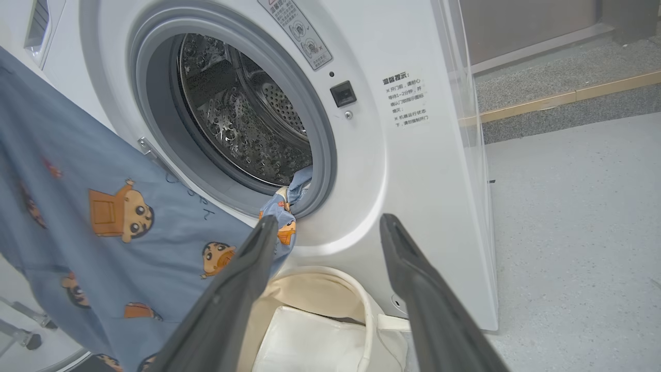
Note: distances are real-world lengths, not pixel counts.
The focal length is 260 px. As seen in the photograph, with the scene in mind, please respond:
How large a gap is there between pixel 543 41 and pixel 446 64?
0.982 metres

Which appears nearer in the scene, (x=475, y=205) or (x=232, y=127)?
(x=475, y=205)

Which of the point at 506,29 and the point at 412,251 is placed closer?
the point at 412,251

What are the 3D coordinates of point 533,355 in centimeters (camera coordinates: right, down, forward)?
(32.8, 27.2, 38.8)

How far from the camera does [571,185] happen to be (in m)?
0.584

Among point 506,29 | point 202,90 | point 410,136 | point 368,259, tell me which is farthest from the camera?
point 506,29

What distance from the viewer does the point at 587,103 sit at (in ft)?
2.216

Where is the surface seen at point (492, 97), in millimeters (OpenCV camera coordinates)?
(537, -286, 817)

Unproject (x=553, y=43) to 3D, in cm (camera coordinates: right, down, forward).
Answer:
(76.1, -47.7, 81.9)

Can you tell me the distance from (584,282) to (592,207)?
196mm

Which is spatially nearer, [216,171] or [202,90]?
[216,171]

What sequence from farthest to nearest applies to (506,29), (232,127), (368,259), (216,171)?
(506,29) → (232,127) → (216,171) → (368,259)

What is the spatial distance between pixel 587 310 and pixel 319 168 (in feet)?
1.648

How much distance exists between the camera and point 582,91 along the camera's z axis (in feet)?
2.187

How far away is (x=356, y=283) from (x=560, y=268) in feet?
1.319

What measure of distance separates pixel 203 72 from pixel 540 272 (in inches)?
32.74

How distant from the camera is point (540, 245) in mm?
513

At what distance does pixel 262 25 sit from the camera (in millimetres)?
247

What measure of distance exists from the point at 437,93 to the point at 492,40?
944mm

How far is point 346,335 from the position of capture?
48.0cm

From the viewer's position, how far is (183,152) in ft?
1.505

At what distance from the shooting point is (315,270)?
47.7 centimetres

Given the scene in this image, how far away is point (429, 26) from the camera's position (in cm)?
18.5
